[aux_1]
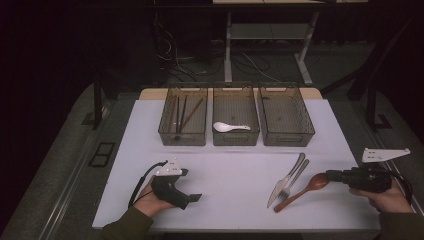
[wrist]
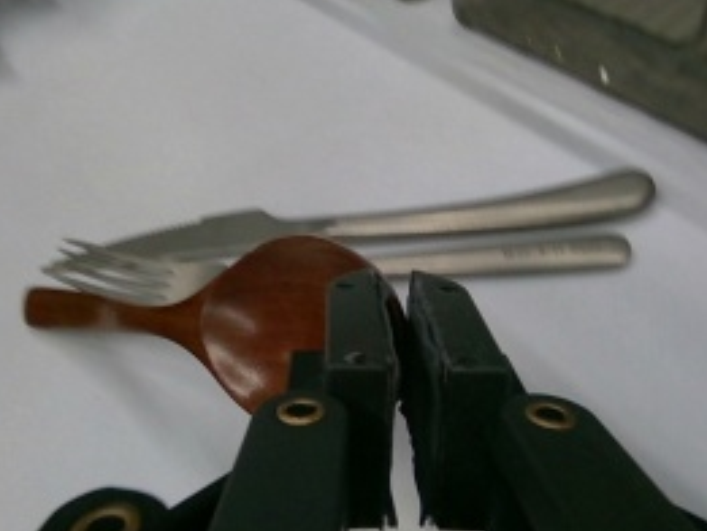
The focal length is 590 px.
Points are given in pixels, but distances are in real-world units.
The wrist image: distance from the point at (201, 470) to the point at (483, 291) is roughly 10.2 cm
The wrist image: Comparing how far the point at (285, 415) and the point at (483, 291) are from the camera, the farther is the point at (483, 291).
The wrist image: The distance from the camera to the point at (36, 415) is 19.6 cm.
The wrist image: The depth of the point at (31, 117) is 31.3 cm.
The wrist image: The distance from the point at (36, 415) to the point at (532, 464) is 18.7 cm.
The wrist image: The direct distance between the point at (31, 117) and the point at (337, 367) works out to 30.9 cm.
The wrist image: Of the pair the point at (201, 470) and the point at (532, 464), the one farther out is the point at (201, 470).
